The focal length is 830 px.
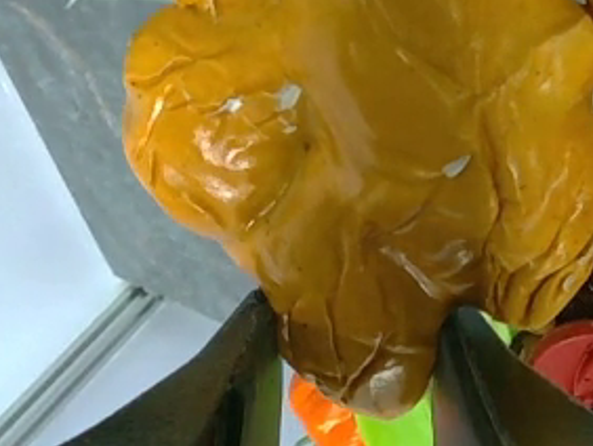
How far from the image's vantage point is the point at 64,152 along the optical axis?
77.0 cm

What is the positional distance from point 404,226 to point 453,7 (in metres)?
0.029

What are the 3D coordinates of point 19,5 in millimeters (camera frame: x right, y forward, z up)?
(-208, 635, 165)

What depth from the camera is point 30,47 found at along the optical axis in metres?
0.671

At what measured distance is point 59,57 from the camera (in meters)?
0.656

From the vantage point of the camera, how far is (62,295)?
88.5cm

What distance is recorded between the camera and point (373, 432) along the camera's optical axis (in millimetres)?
382

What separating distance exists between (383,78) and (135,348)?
2.833 feet

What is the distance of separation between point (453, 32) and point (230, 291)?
684 mm

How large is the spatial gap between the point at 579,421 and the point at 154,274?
78.2 centimetres

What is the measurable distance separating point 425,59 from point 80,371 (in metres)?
0.859

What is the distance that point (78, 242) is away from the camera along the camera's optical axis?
87.9cm

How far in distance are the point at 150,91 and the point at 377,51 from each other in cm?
3.4

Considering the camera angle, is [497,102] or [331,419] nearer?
[497,102]

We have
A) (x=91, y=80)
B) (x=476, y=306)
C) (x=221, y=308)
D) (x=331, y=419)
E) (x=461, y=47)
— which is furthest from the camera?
(x=221, y=308)

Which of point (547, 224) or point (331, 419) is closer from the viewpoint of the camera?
point (547, 224)

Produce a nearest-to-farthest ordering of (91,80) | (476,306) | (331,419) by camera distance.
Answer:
(476,306) < (331,419) < (91,80)

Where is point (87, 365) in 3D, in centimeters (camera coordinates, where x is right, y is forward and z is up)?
(-22.1, 90.4, -15.0)

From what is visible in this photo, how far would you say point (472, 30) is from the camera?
9.2 cm

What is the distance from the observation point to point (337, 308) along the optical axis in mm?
116

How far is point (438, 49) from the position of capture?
0.306ft

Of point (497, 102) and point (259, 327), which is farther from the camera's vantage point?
point (259, 327)

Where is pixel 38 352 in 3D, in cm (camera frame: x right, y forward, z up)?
(-26.5, 88.3, -13.3)
